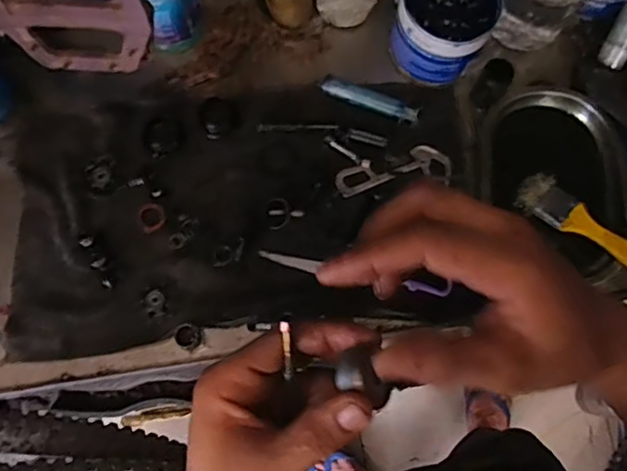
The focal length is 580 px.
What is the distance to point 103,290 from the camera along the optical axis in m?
0.60

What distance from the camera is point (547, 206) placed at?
62.3 centimetres

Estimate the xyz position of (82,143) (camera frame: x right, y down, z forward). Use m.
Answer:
(-0.246, -0.096, 0.632)

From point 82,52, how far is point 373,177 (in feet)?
1.04

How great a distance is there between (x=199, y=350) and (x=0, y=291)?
21.5cm

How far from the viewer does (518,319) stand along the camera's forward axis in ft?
0.82

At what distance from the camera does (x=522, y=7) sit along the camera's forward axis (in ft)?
2.17

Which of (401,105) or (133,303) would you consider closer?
(133,303)

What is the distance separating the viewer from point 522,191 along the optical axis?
62.1 centimetres

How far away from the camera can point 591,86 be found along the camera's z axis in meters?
0.64

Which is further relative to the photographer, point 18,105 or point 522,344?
point 18,105

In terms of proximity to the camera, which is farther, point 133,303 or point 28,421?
point 28,421

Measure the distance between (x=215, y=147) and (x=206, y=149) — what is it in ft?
0.03

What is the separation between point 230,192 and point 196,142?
67 millimetres

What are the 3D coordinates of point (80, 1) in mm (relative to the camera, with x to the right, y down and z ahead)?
(-144, -144, 372)

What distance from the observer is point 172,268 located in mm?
587

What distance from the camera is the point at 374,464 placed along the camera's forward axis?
132.4 cm

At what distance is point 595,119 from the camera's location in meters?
0.64

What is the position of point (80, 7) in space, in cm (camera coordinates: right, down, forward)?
(-14.5, -14.1, 37.4)

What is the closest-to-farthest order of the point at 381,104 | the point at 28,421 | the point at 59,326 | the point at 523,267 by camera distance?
the point at 523,267
the point at 59,326
the point at 381,104
the point at 28,421

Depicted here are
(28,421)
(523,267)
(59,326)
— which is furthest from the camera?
(28,421)

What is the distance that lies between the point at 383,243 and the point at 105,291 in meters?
0.42

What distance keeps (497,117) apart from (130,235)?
411 millimetres
